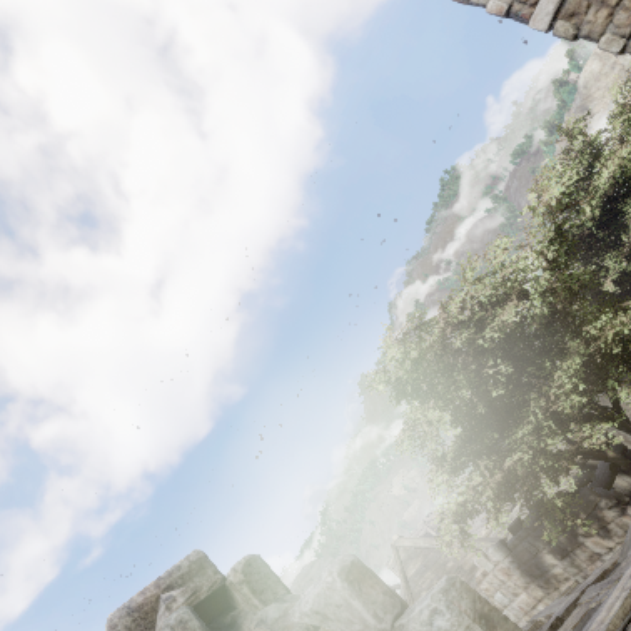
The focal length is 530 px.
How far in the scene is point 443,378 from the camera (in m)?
11.4

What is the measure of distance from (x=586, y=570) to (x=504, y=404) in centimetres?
411

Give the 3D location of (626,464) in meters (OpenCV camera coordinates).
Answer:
(6.66, 3.34, 12.11)

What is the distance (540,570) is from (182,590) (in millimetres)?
12711

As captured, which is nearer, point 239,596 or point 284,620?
point 284,620

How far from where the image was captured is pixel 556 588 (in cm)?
1277

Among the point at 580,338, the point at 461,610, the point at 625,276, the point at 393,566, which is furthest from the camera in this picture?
the point at 393,566

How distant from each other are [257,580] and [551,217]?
503 inches

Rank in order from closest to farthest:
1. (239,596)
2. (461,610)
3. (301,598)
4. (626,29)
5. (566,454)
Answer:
(461,610), (301,598), (239,596), (626,29), (566,454)

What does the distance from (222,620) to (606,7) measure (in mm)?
11014

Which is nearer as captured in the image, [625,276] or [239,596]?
[239,596]

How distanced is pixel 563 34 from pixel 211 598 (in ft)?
35.9

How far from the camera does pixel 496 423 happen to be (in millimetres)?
12413

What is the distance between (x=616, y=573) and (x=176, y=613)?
322 inches

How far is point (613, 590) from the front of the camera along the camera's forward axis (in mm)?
7391

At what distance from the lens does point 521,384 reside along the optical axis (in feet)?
40.7

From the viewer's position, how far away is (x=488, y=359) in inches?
464

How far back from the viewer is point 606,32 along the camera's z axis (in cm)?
1013

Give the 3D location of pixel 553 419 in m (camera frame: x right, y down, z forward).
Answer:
(4.93, 2.30, 11.72)

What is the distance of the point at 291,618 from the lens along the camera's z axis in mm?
2505

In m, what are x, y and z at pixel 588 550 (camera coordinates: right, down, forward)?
(5.95, 5.25, 11.94)

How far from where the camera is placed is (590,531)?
11379mm
